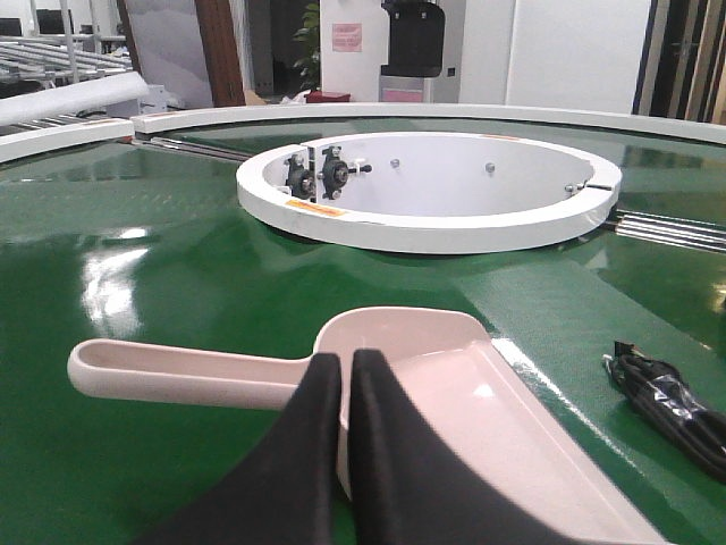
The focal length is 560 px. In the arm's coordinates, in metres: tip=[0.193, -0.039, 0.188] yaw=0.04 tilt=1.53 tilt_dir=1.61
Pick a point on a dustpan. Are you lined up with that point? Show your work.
Dustpan: at (454, 386)
Where the gripper would land, going straight down: below the image
Offset right in the image: about 0.073 m
Offset up in the image: about 0.227 m
Image right, in the arm's axes = (cos(yaw), sin(yaw)) = (cos(0.04), sin(0.04)) = (0.999, 0.040)
Image up, in the arm's axes = (-sin(yaw), cos(yaw)) = (-0.040, 0.999)
Move = offset right * image right + offset up * image up = 0.073 * (0.999, 0.040) + 0.227 * (-0.040, 0.999) = (0.064, 0.230) m
Target = tip + move = (0.193, -0.039) + (0.064, 0.230) = (0.257, 0.191) m
Length of the move = sqrt(0.064^2 + 0.230^2) = 0.239 m
Lined up (within 0.02 m)? 0.239 >= 0.02, so no
